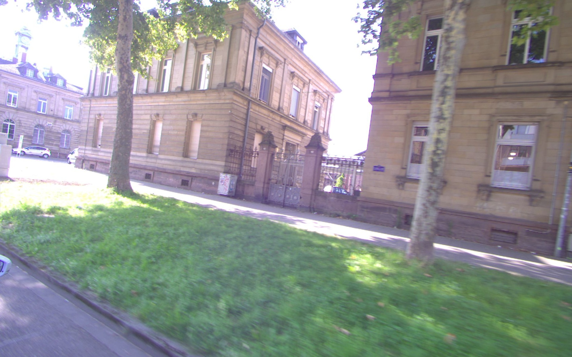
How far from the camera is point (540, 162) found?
351 inches

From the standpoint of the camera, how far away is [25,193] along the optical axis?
818cm

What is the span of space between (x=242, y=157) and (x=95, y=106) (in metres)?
14.3

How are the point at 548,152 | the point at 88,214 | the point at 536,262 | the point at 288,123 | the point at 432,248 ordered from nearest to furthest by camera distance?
the point at 432,248 → the point at 88,214 → the point at 536,262 → the point at 548,152 → the point at 288,123

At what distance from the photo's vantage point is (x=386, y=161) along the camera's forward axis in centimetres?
1124

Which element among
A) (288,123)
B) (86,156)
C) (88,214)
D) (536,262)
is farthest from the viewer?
(86,156)

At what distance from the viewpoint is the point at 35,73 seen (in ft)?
138

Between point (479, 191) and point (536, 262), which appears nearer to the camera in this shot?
point (536, 262)

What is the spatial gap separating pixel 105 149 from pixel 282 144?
42.8 feet

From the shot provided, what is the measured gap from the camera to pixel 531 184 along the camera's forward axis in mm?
9134

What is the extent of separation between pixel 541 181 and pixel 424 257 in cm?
627

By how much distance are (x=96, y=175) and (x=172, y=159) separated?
4.80 metres

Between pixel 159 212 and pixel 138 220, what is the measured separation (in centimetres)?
106

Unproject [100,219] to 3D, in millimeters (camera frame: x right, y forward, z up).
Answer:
(-4007, 6294, -671)

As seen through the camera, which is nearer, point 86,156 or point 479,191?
point 479,191

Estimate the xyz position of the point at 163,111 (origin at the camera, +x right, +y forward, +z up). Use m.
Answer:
(-7.66, 18.21, 4.46)

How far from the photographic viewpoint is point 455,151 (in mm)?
10078

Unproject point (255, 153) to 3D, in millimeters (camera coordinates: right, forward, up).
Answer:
(-1929, 17997, 1970)

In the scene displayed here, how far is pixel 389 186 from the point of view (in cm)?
1114

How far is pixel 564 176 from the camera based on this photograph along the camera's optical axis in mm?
8620

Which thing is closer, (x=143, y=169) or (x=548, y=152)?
(x=548, y=152)

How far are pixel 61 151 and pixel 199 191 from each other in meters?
42.1

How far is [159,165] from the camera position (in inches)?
716
